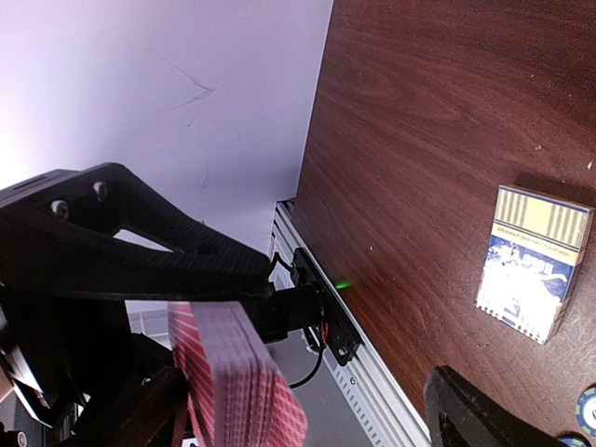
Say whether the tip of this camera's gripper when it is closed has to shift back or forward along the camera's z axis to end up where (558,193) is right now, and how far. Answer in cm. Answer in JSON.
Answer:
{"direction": "forward", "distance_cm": 6.4}

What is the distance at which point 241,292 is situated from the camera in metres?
0.08

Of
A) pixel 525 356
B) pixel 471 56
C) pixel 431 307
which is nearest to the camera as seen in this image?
pixel 525 356

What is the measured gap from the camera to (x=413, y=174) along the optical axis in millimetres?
281

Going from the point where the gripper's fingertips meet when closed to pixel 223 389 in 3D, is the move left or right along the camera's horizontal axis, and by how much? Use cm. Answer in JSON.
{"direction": "left", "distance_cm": 1.8}

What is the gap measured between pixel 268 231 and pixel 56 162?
42.0cm

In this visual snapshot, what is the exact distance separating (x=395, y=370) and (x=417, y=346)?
54 millimetres

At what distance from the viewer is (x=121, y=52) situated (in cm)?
34.6

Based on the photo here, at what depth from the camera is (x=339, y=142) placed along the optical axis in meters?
0.39

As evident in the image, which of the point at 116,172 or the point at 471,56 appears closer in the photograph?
the point at 116,172

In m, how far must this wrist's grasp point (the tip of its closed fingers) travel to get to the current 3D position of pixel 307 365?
0.49

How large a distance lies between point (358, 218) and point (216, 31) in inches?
12.70

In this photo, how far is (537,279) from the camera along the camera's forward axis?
6.19 inches

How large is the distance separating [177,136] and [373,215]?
321 mm

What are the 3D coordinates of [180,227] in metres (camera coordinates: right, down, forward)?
(-0.040, 0.002, 0.099)

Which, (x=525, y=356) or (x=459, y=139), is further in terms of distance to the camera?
(x=459, y=139)

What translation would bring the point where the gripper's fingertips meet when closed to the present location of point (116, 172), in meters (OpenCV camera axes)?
(-0.069, -0.072, 0.009)

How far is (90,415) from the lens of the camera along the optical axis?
0.09m

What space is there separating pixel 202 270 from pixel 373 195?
11.31 inches

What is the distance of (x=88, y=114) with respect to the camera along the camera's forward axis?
0.38 m

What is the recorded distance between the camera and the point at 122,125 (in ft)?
1.34

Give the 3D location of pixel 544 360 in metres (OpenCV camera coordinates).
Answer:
(0.172, 0.099, 0.164)

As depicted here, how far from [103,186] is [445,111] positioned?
249 mm

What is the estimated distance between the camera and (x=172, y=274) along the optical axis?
0.07 m

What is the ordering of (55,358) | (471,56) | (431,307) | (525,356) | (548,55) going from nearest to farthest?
(55,358), (548,55), (525,356), (471,56), (431,307)

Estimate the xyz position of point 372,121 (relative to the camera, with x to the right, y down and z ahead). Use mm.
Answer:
(77, -109, 327)

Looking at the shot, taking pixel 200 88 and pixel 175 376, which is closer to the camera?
pixel 175 376
